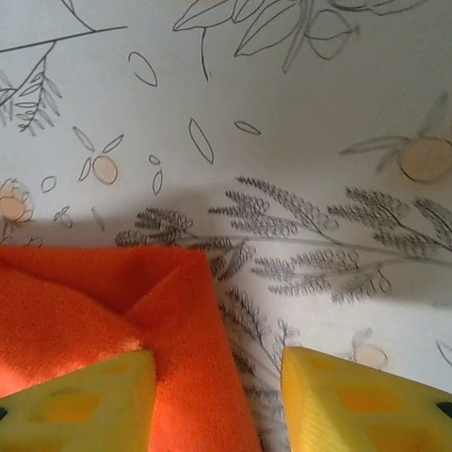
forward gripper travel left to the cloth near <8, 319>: 31 mm
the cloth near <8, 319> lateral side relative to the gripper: left
